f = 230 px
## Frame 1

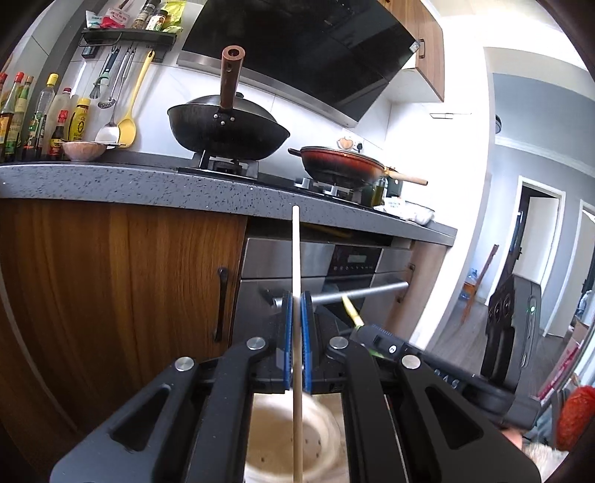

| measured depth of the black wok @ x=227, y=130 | 452mm. |
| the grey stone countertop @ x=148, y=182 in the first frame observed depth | 232mm. |
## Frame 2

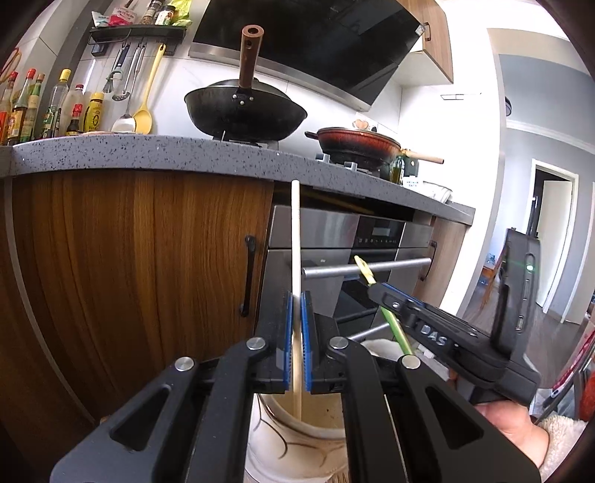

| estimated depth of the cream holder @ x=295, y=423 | 84mm. |
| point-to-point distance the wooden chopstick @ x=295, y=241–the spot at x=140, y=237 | 252mm. |
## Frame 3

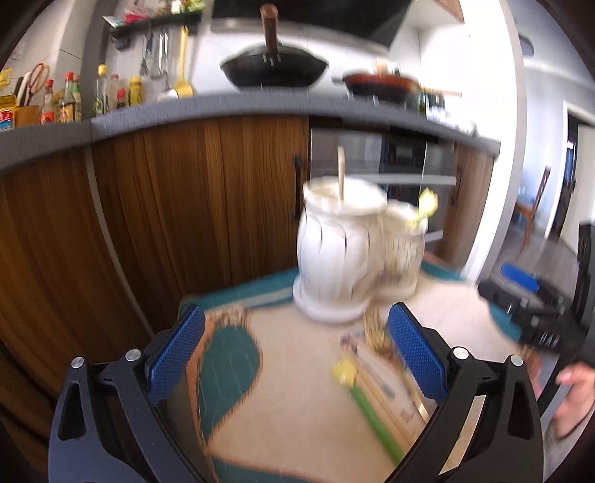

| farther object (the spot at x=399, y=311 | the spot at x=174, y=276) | The spot at x=174, y=276. |
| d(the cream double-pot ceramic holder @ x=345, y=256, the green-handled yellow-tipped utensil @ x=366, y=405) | 146mm. |
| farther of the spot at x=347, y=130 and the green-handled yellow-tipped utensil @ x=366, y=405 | The spot at x=347, y=130. |
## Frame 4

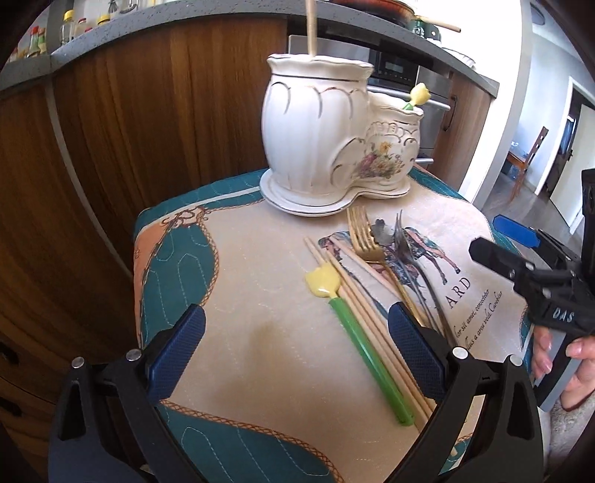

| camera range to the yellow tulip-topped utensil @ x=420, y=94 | 181mm. |
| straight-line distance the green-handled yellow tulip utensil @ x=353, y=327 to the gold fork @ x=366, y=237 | 94mm. |
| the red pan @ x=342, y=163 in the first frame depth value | 698mm. |
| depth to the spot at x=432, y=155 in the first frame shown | 1015mm. |
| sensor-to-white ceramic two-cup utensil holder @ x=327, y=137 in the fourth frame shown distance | 152mm. |
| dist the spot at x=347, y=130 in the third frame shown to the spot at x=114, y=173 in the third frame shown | 543mm. |
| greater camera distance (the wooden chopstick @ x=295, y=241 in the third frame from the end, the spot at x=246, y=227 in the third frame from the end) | The spot at x=246, y=227 in the third frame from the end. |
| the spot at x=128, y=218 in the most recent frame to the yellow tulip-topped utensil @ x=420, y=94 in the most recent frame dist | 579mm. |
